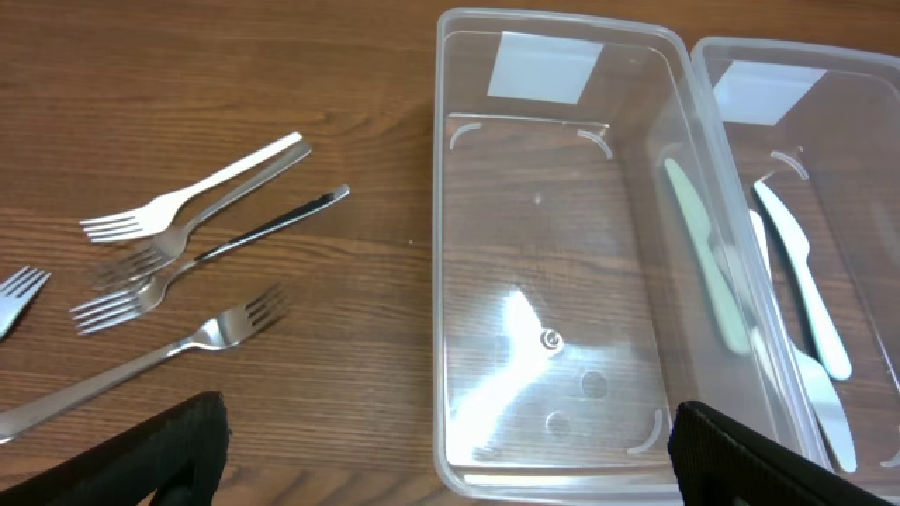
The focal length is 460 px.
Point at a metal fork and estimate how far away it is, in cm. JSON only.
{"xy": [239, 323], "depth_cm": 30.8}
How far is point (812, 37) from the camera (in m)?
0.515
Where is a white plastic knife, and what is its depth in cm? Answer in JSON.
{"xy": [830, 346], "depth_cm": 34.0}
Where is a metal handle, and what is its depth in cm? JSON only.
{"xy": [30, 415], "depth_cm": 27.3}
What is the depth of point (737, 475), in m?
0.074
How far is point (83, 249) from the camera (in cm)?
32.2
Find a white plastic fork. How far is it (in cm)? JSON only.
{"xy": [142, 222], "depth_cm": 33.1}
